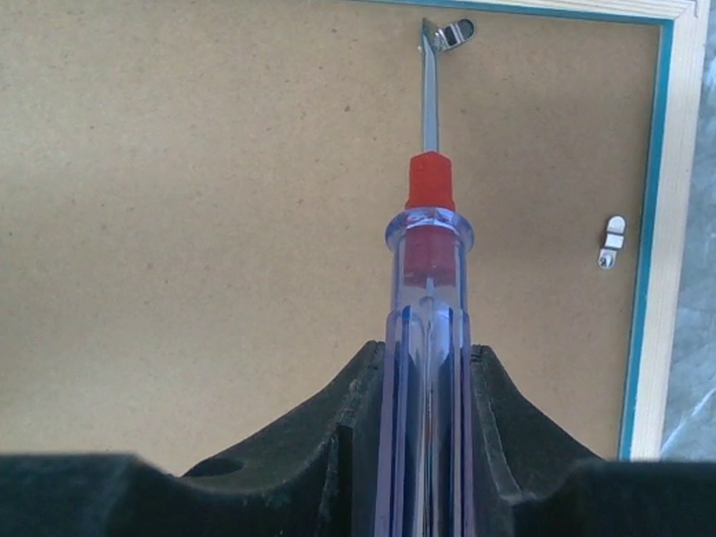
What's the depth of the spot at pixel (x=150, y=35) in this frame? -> 0.227 meters
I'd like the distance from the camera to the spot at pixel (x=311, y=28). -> 0.228 meters
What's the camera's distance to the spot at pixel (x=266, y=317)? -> 0.249 meters
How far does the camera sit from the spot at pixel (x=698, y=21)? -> 0.225 meters
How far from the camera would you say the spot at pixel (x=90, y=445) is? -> 0.257 meters
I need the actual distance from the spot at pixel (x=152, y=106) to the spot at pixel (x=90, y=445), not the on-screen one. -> 0.136 meters
